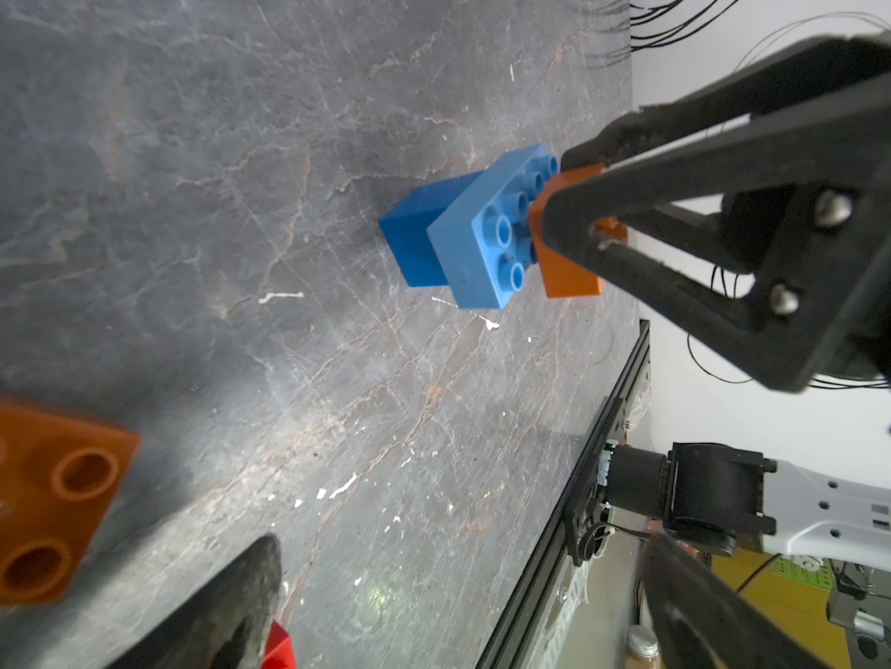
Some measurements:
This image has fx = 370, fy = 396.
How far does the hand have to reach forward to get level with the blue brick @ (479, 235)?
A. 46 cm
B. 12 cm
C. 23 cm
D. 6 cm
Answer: D
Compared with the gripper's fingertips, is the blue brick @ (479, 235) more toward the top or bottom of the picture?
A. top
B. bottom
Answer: A
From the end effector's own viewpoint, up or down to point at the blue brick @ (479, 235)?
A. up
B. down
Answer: A
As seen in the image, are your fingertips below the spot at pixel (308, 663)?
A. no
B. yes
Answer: A
